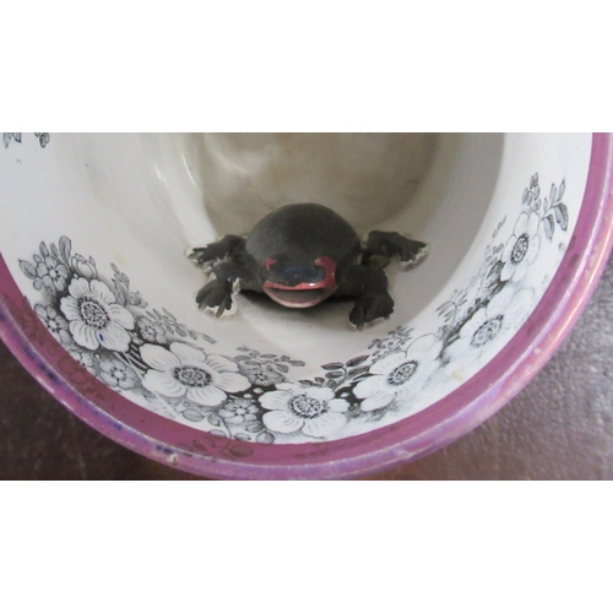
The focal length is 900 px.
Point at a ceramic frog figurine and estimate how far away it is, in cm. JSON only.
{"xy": [305, 262], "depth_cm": 31.2}
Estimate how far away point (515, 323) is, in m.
0.244
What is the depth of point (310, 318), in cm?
31.0
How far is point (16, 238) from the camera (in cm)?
26.5
